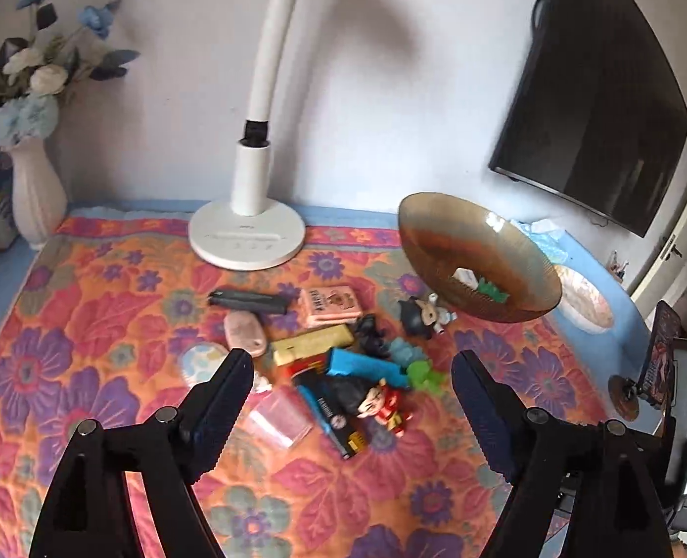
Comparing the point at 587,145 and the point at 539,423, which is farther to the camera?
the point at 587,145

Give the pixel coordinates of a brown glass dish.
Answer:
(477, 258)

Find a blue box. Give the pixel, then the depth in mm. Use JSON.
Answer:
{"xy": [361, 367], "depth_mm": 258}

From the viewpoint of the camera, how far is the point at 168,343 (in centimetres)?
24.3

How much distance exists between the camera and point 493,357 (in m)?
0.322

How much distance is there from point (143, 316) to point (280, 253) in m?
0.176

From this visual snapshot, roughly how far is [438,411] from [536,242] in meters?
0.462

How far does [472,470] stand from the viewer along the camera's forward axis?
8.35 inches

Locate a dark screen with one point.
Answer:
[596, 115]

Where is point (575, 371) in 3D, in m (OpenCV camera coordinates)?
(0.329, 0.135, 0.324)

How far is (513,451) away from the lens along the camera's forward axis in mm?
60

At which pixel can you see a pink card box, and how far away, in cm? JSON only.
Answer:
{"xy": [329, 306], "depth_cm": 30.4}

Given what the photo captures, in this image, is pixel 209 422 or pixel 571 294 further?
pixel 571 294

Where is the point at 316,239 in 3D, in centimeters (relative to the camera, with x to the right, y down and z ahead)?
(-3.8, -5.5, 41.9)

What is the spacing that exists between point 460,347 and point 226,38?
0.502 meters

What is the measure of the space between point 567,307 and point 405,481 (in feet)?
1.357

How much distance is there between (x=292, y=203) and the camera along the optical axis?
0.503 m

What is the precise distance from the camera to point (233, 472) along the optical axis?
178 mm

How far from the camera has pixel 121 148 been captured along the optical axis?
0.349 meters

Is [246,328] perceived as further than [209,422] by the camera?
Yes

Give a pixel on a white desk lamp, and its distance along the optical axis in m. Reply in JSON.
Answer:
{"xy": [247, 238], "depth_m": 0.363}

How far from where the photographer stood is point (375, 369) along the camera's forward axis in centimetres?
26.2
